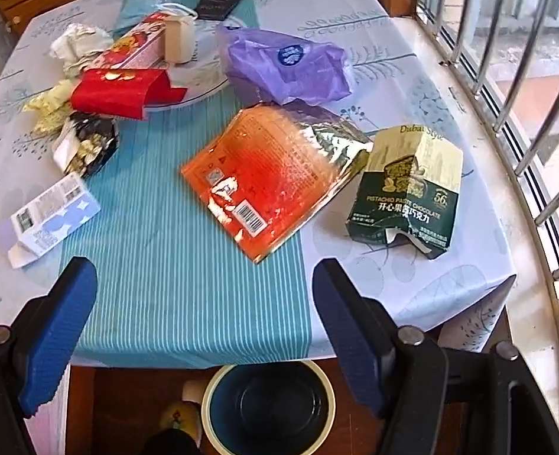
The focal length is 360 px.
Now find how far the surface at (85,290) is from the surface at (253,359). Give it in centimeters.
22.7 centimeters.
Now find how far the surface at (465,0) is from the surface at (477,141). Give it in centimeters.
32.4 centimeters.
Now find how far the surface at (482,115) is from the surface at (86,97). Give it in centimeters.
82.3 centimeters.
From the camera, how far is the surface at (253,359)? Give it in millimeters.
307 millimeters.
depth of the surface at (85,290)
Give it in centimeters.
10.6 centimeters.
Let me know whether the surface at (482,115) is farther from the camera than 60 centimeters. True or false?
True.
